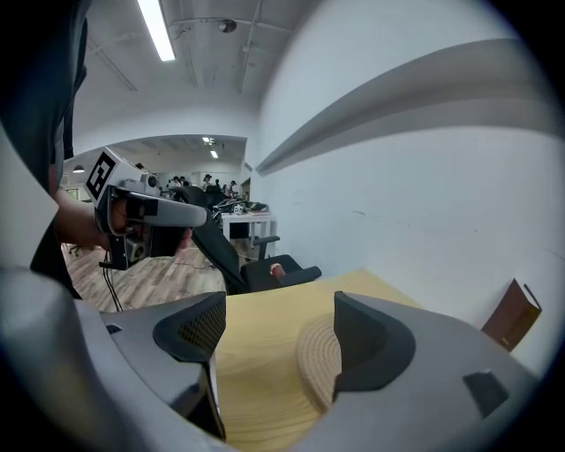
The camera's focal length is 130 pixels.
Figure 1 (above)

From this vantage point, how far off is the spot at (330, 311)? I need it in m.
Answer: 0.329 m
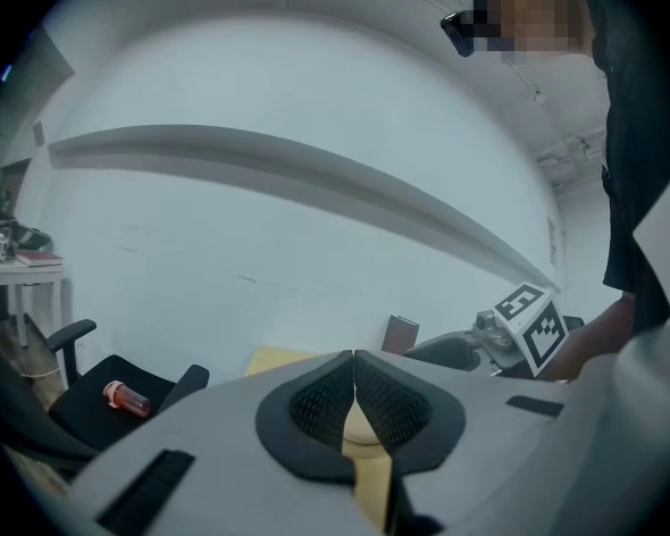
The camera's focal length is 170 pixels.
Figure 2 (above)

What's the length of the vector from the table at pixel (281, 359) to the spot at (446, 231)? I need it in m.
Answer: 1.004 m
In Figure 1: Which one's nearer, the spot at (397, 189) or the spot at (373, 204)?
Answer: the spot at (397, 189)
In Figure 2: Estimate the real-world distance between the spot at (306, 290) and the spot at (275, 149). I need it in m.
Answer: 0.554 m
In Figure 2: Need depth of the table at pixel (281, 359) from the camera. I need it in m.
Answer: 0.546 m
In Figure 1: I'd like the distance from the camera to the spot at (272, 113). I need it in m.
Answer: 1.284 m
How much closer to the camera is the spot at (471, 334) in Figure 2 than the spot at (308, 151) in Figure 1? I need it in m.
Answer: 0.740 m
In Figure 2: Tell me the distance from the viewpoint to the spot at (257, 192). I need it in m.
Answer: 0.625 m
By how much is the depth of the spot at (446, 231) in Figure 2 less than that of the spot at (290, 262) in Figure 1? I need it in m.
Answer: 0.271 m
